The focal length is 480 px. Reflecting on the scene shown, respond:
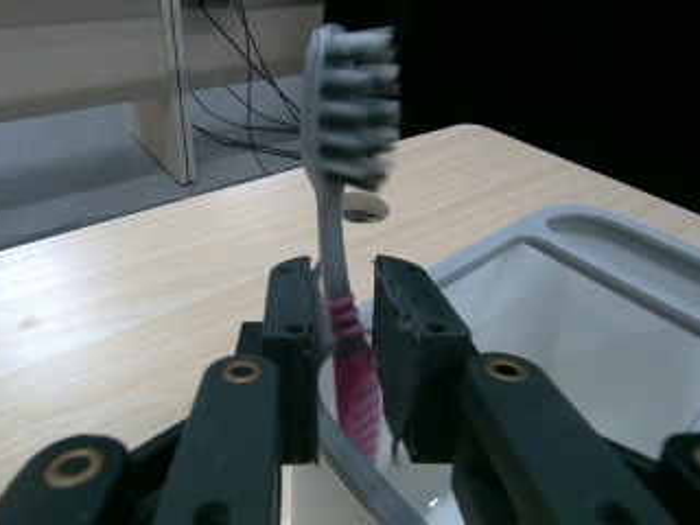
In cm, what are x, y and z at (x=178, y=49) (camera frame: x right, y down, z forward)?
(-51.1, -63.4, 136.3)

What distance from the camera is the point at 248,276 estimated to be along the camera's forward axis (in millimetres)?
312

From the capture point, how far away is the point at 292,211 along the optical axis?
38.7cm

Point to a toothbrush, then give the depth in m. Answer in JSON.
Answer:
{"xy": [333, 237], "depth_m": 0.098}

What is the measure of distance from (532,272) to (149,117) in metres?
1.79

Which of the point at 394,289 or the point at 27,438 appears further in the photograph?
the point at 27,438

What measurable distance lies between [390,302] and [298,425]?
1.11 inches

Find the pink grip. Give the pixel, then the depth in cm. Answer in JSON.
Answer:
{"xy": [353, 370], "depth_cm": 10.3}

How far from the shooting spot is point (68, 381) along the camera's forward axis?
229 millimetres

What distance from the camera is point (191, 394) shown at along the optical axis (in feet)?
0.77

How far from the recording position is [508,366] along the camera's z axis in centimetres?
7.4

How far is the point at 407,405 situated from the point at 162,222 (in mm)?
316

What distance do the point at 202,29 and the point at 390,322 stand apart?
1557mm

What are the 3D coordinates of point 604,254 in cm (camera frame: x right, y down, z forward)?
(9.3, -0.3, 18.4)

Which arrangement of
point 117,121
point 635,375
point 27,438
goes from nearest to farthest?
point 635,375 < point 27,438 < point 117,121

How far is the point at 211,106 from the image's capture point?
6.605ft

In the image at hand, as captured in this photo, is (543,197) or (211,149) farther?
(211,149)

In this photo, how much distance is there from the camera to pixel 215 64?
148.2 cm

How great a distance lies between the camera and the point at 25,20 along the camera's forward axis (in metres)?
1.10
